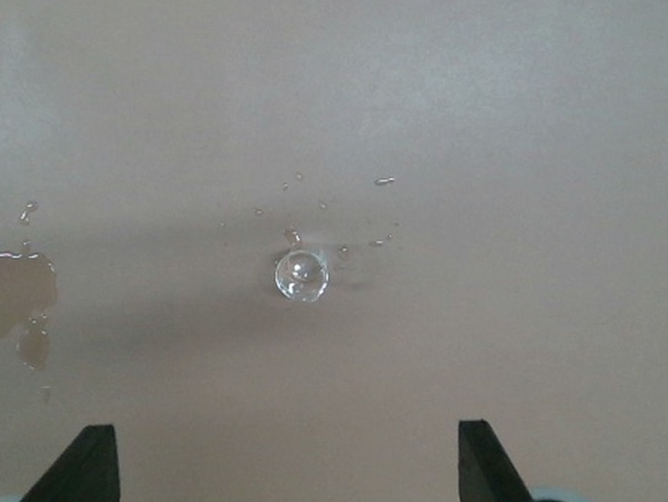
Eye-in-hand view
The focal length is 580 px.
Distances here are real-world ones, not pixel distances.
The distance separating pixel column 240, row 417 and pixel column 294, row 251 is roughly 20.0 cm.
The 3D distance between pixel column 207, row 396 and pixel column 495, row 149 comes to 41.3 cm.
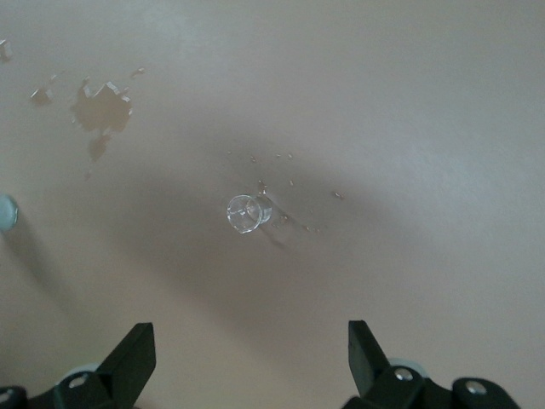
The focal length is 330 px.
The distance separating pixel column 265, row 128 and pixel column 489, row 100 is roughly 29.3 cm.
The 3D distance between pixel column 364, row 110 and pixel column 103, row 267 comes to 52.6 cm.
